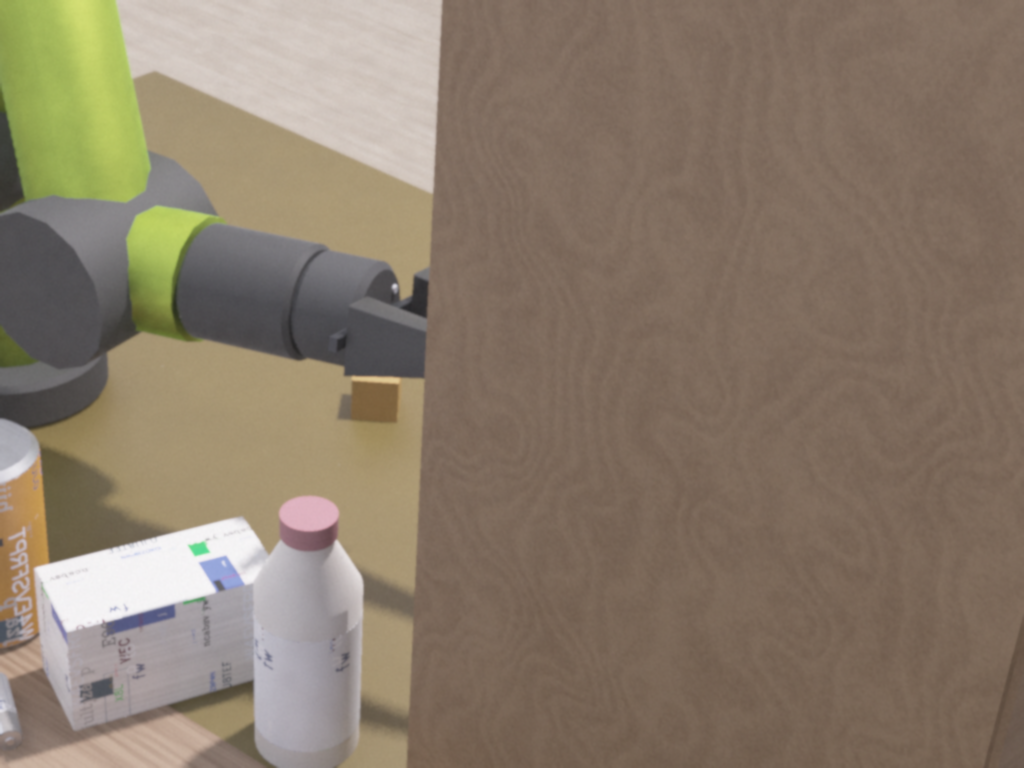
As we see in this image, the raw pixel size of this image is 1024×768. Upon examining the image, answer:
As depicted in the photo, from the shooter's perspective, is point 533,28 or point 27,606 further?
point 27,606

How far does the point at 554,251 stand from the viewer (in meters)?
0.761

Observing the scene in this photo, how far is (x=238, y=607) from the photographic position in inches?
41.84

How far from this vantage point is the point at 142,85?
1781mm

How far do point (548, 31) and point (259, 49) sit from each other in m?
3.365

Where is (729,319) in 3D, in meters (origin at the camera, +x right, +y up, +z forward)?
(0.079, 0.023, 0.700)

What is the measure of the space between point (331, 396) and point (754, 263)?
0.709m

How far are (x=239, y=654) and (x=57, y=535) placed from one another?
0.186m

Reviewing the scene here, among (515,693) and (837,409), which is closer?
(837,409)

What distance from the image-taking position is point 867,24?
2.001 feet

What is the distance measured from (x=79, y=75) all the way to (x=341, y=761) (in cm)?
41.7

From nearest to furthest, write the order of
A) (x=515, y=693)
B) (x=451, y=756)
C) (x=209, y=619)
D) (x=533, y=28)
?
(x=533, y=28) < (x=515, y=693) < (x=451, y=756) < (x=209, y=619)

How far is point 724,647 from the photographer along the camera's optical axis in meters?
0.762

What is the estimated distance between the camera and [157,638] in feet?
3.431

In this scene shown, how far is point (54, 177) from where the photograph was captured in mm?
1110

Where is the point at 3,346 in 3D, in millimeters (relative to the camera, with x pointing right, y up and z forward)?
(-340, 25, 1286)

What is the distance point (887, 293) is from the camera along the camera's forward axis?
2.099 feet

